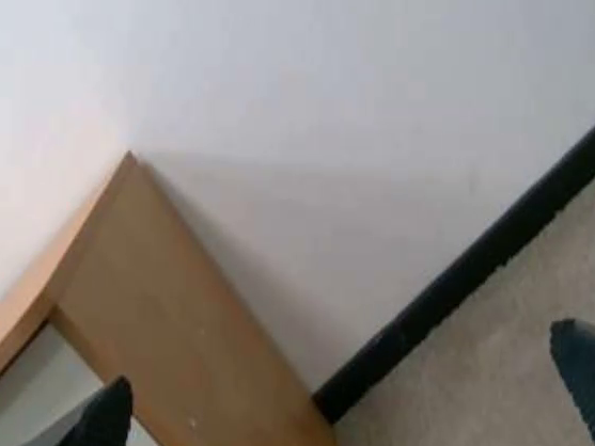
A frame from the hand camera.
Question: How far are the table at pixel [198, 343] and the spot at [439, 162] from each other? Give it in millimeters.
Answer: 385

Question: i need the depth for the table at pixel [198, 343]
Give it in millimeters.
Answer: 569

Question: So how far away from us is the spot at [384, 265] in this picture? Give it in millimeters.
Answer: 772

